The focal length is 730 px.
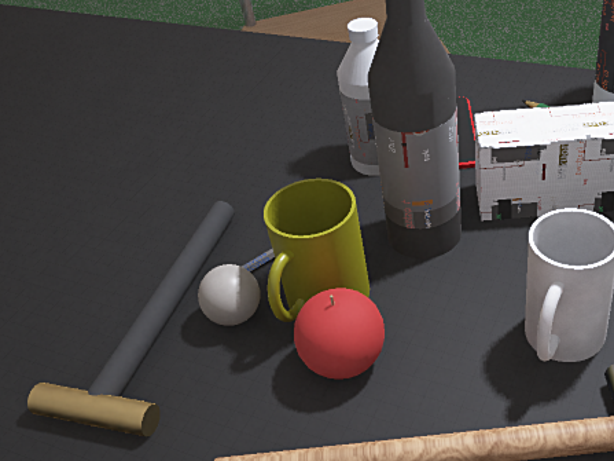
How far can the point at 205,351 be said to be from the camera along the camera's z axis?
67.7 cm

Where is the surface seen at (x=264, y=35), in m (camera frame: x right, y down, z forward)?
(-0.064, -0.302, 1.149)

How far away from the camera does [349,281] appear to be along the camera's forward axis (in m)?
0.65

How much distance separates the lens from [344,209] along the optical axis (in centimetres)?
67.0

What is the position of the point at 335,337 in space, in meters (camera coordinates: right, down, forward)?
(0.024, 0.085, 0.580)

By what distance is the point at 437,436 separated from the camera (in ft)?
1.76

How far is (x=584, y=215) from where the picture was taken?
0.57 m

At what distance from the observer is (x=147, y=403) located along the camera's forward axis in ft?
2.01

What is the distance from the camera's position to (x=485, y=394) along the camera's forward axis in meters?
0.58

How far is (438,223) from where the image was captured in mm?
689

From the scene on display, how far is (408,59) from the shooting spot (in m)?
0.59
